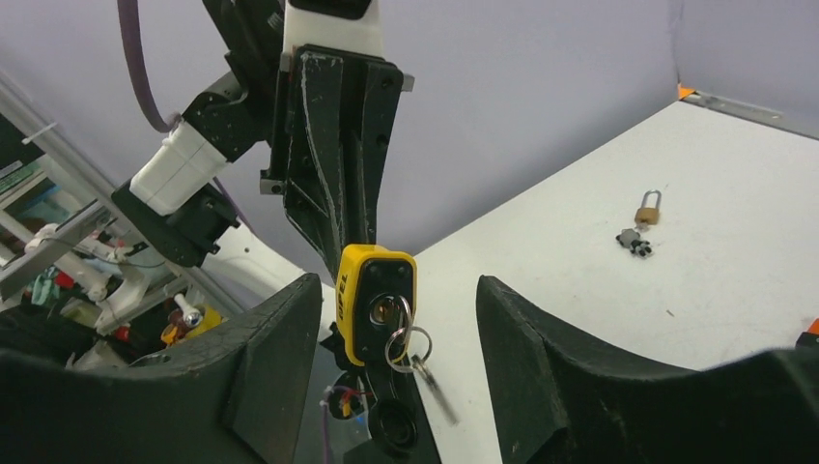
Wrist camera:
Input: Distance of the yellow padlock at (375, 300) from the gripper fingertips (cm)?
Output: ~2.8 centimetres
